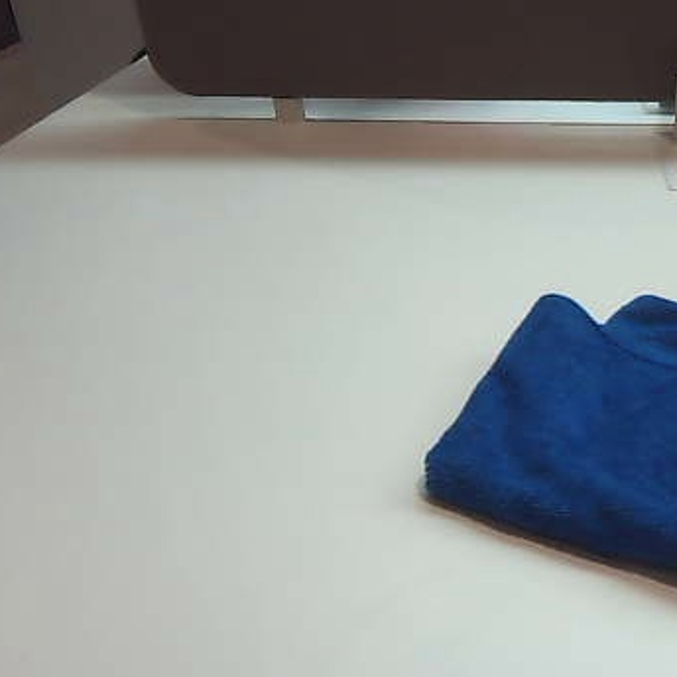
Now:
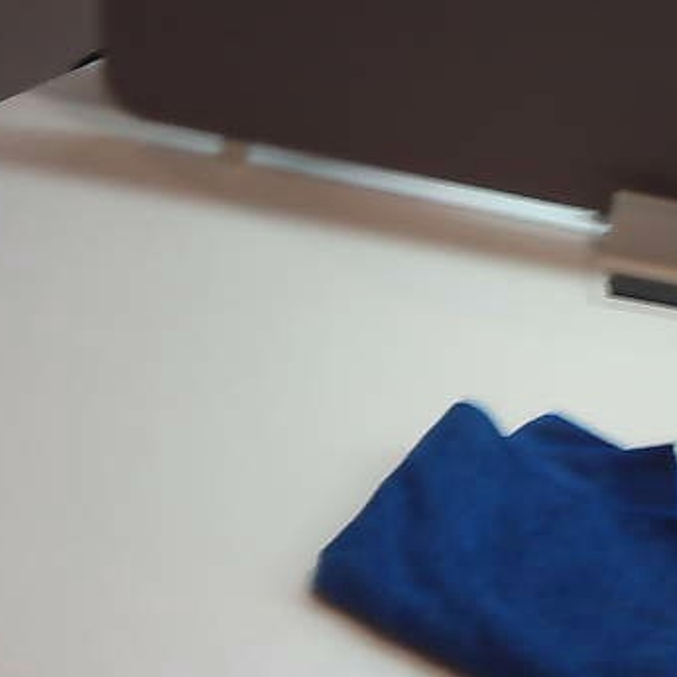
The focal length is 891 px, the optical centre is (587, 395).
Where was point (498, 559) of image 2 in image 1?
[609, 441]
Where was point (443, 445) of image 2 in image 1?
[535, 339]
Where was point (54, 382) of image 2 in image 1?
[146, 342]
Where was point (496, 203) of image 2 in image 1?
[556, 114]
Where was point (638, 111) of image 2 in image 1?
out of view
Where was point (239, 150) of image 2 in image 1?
[293, 109]
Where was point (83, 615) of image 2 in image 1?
[203, 545]
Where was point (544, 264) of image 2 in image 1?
[613, 163]
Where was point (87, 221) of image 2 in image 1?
[158, 195]
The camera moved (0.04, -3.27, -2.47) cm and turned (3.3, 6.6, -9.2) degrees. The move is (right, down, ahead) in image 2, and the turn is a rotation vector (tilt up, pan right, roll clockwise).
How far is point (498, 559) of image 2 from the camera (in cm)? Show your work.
Match in image 1: (609, 441)
Lens distortion: small
Without the rotation = (609, 441) rotated by (-3.3, -6.6, 9.2) degrees = (495, 487)
Parallax in y = 487 - 559 = -72 px
Pixels from centre = 487 - 395 = 92 px
Depth = (focal length * move down - pixels from centre * move ahead) / parallax = (891 * (-3.27) - 92 * (-2.47)) / (-72) = (-2913.57 - (-227.24)) / (-72) = -2686.33 / (-72) = 37.3 cm
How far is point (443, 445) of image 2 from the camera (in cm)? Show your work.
Match in image 1: (535, 339)
Lens distortion: small
Without the rotation = (535, 339) rotated by (-3.3, -6.6, 9.2) degrees = (437, 374)
Parallax in y = 374 - 445 = -71 px
Pixels from centre = 374 - 395 = -21 px
Depth = (focal length * move down - pixels from centre * move ahead) / parallax = (891 * (-3.27) - (-21) * (-2.47)) / (-71) = (-2913.57 - 51.87) / (-71) = -2965.44 / (-71) = 41.8 cm
